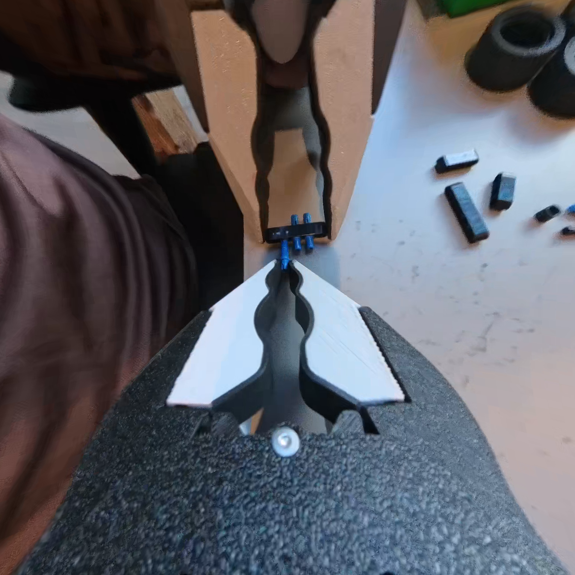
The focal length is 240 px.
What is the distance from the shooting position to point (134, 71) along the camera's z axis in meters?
0.22

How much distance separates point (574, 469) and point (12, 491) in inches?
10.77

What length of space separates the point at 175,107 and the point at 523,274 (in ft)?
3.29

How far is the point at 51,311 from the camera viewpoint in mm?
128

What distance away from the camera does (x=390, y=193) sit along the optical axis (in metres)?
0.16

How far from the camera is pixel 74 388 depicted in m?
0.13

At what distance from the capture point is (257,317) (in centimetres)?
9.3

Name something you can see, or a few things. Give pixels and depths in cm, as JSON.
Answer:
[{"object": "beam", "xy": [314, 232], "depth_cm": 15.0}]

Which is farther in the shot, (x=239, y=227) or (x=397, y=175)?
(x=239, y=227)

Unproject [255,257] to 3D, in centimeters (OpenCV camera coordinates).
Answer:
(-2.1, -2.0, 15.9)

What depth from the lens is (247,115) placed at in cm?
11.3

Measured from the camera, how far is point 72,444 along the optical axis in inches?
5.37

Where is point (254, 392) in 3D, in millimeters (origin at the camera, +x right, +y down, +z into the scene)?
(-10, 30, 69)

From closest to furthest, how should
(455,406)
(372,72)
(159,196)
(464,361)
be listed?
(455,406)
(372,72)
(464,361)
(159,196)

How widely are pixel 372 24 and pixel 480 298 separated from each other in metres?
0.14

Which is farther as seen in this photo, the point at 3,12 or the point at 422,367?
the point at 3,12

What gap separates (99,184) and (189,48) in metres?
0.14

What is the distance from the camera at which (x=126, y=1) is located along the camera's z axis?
17.0 cm
